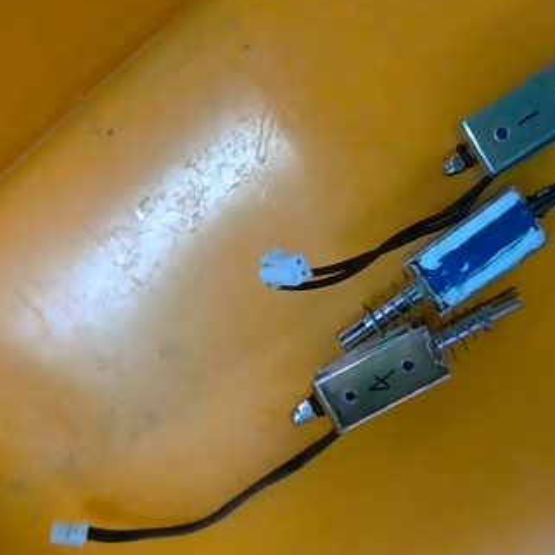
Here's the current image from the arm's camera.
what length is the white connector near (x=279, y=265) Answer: around 1.2 cm
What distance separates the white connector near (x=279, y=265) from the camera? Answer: That's 16.7 cm.
